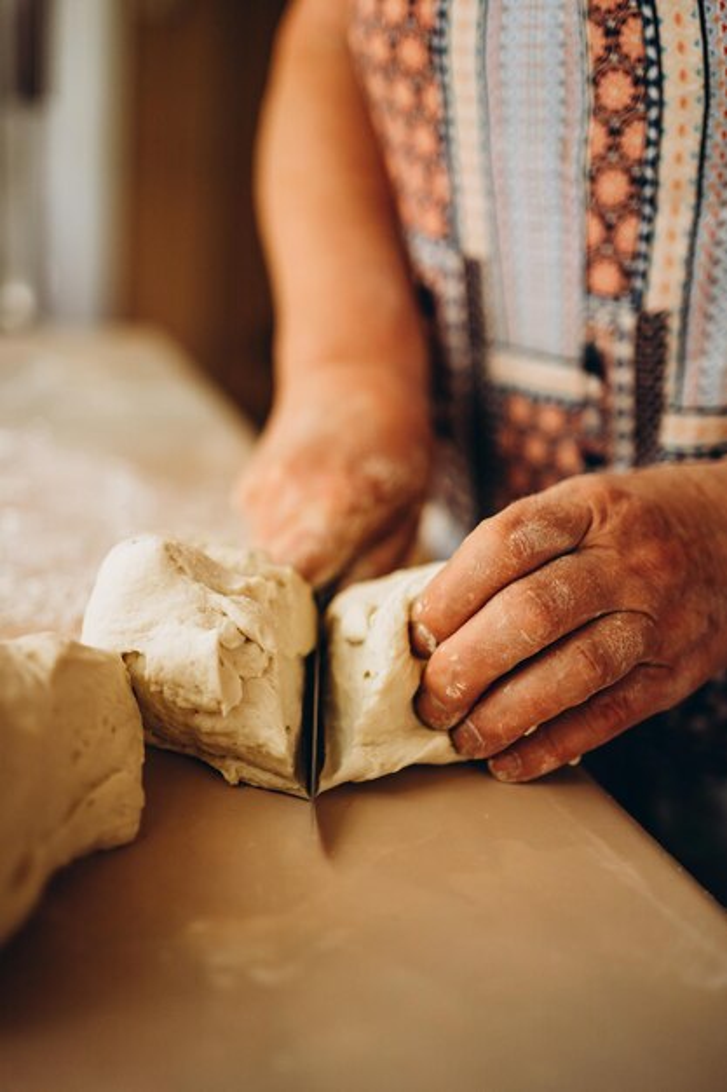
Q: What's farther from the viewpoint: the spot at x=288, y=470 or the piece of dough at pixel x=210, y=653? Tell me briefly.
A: The spot at x=288, y=470 is more distant.
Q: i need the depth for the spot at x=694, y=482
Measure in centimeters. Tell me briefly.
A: That's 52.1 centimeters.
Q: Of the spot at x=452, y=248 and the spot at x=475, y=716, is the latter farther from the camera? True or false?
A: False.
